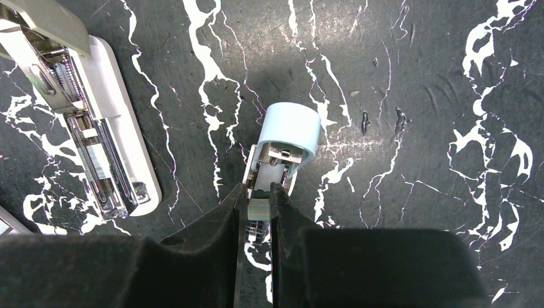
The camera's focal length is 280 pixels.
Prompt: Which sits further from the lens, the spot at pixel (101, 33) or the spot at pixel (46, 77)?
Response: spot at pixel (101, 33)

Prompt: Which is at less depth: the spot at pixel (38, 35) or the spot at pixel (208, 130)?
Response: spot at pixel (38, 35)

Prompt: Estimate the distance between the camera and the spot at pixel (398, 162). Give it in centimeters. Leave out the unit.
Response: 17.2

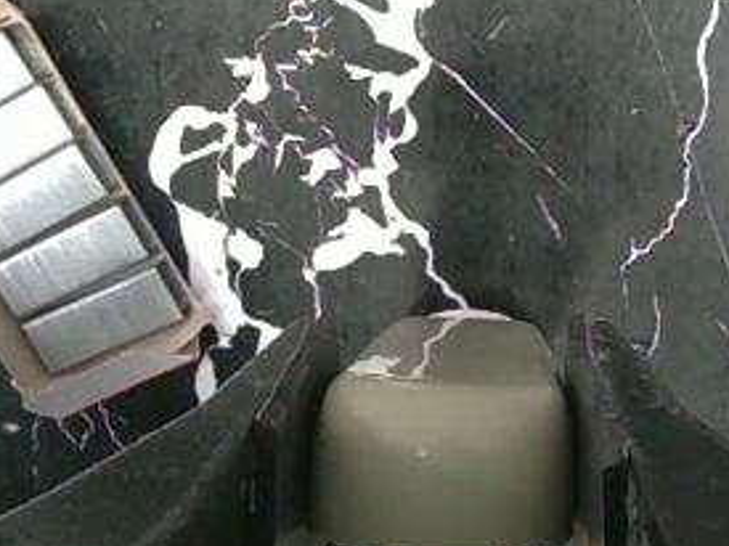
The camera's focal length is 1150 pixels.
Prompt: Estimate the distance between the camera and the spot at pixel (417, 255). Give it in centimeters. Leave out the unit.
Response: 23.2

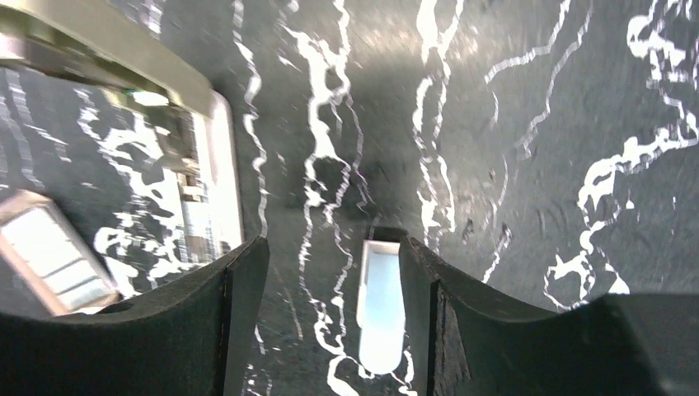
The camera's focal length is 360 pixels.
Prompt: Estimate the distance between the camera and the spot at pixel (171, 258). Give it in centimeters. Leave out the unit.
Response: 22.3

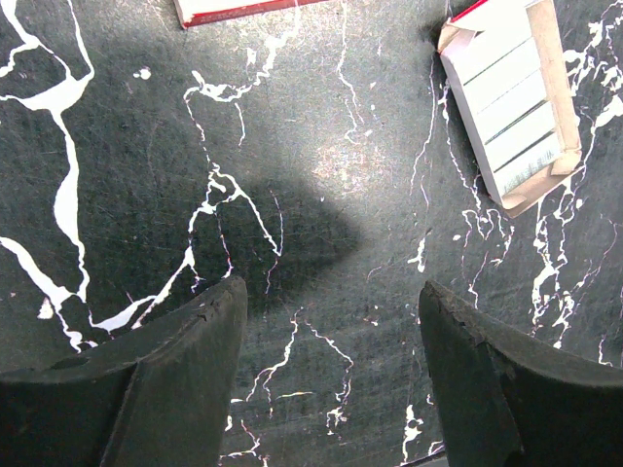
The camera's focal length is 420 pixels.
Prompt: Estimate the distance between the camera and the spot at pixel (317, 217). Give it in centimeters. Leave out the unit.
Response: 16.0

